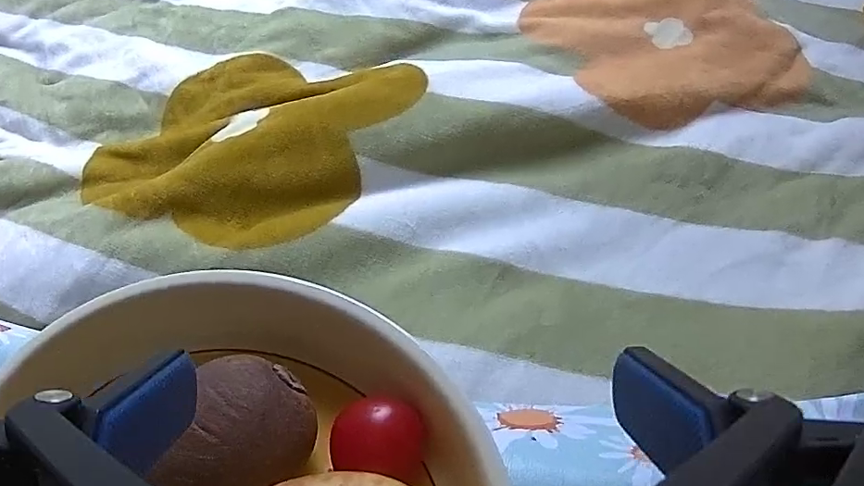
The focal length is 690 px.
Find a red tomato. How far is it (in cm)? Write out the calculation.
Pixel: (377, 435)
Edges: (331, 427), (423, 445)
Apparent size = sqrt((423 - 331)^2 + (445 - 427)^2) = 94 px
True size ≈ 3.0 cm
Depth = focal length * true size / apparent size = 690 * 3.0 / 94 = 22.0 cm
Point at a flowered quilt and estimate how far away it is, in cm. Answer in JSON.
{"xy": [562, 89], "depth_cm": 57.2}
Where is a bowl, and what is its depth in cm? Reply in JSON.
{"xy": [345, 352], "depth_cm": 23.1}
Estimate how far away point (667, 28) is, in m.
0.633
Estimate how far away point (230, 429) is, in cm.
19.9
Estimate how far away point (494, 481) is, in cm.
18.9
